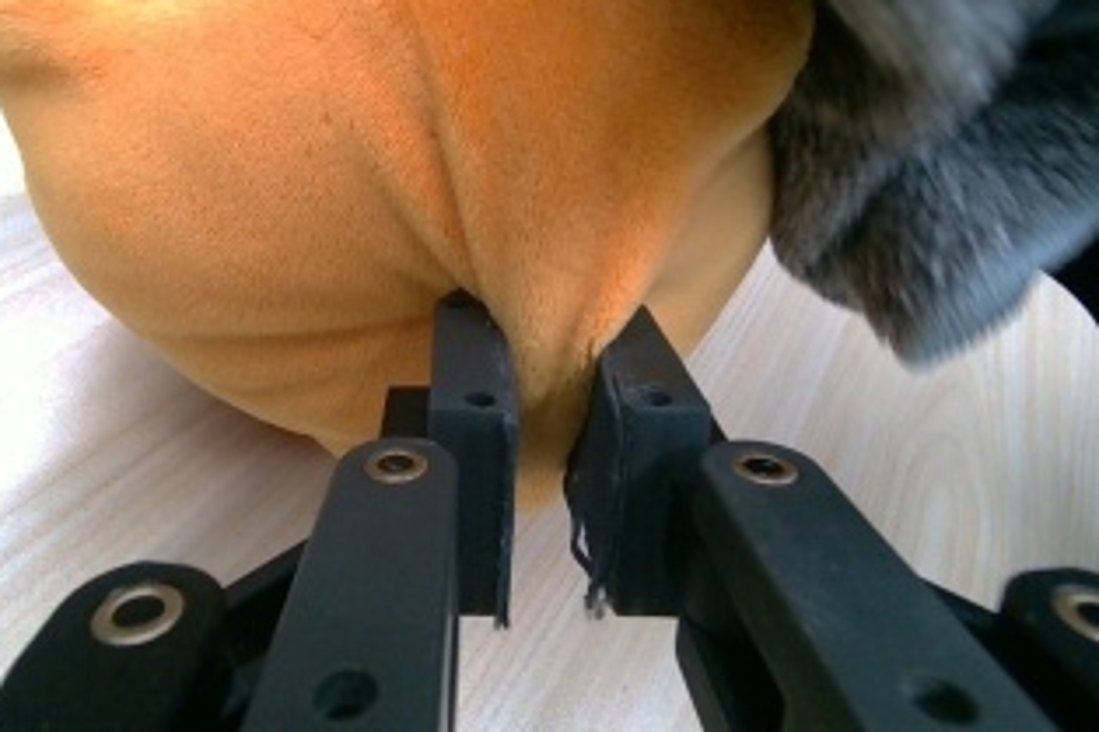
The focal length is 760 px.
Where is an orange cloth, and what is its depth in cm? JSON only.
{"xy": [369, 99], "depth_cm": 10.0}
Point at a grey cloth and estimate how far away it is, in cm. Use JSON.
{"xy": [960, 162], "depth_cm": 10.7}
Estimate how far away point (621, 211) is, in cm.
8.6
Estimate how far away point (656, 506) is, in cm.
7.8
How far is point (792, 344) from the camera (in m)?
0.254
